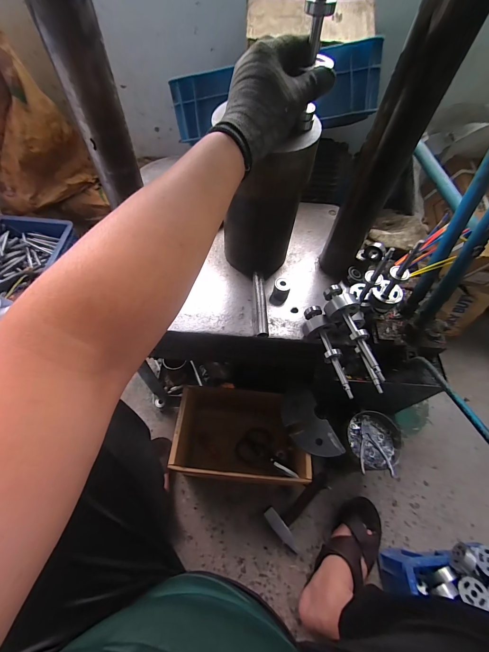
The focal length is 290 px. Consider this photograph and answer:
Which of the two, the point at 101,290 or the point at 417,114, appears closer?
the point at 101,290

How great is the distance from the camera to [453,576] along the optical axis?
586 millimetres

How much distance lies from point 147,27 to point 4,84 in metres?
0.40

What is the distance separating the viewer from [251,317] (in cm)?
52.7

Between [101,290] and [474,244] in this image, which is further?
[474,244]

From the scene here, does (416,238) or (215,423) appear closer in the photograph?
(416,238)

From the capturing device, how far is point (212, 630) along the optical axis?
0.29m

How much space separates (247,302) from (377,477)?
2.183 feet

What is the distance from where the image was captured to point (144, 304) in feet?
0.67

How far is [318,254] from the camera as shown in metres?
0.61

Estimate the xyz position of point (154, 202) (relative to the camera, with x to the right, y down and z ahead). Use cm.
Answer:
(-7.1, -9.7, 22.6)

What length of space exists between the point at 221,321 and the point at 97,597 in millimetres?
413

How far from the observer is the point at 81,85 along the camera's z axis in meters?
0.34

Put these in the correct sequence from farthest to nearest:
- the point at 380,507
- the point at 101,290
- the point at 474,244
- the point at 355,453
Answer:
the point at 380,507 → the point at 355,453 → the point at 474,244 → the point at 101,290

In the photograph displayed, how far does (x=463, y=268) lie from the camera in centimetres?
47.6

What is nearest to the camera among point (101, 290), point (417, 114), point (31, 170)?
point (101, 290)

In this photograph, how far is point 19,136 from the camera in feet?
2.60

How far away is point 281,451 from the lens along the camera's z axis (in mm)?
806

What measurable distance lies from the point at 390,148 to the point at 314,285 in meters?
0.26

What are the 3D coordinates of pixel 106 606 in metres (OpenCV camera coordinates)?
(-0.173, 0.353, 0.360)

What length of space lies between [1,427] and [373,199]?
0.51m

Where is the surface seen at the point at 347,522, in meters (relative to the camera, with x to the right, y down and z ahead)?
(0.260, 0.496, 0.721)

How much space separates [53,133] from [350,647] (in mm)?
1301
